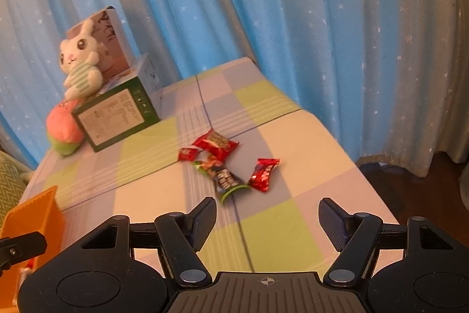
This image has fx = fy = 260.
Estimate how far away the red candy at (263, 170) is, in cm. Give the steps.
Real span ≈ 5.0 cm
Opposite edges: (256, 189), (269, 158)
Apparent span = √((269 − 256)² + (189 − 158)²) = 34 px
Distance = focal length × real span / apparent span = 260 × 5.0 / 34 = 38.2 cm
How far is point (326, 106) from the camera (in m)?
0.94
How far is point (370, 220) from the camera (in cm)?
8.8
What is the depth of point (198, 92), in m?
0.65
